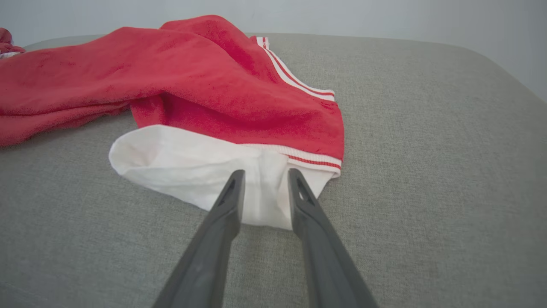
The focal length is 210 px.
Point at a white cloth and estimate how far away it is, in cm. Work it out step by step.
Location: (179, 161)
Endpoints: (205, 209), (228, 142)
Apparent size = sqrt((228 - 205)^2 + (209 - 142)^2) = 71 px
True size ≈ 5.5 cm
Distance from the camera = focal length * true size / apparent size = 210 * 5.5 / 71 = 16.3 cm
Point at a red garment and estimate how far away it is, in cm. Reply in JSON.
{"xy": [200, 78], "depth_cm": 18.9}
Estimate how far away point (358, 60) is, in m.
0.28
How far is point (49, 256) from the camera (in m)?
0.14
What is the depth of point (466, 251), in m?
0.13
